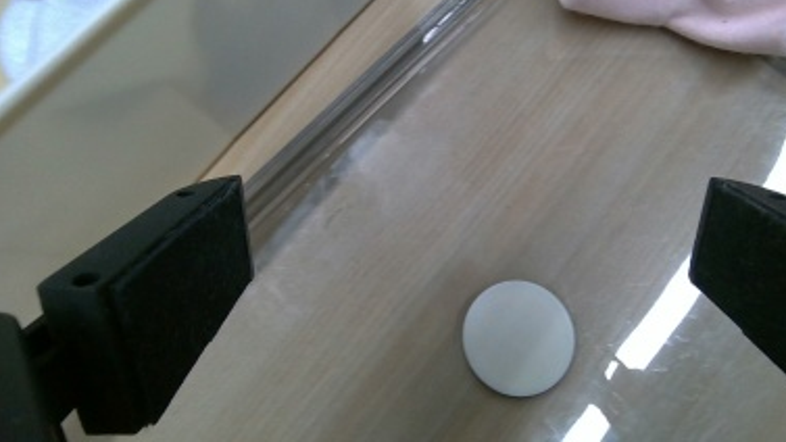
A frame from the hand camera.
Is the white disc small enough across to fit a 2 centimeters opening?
no

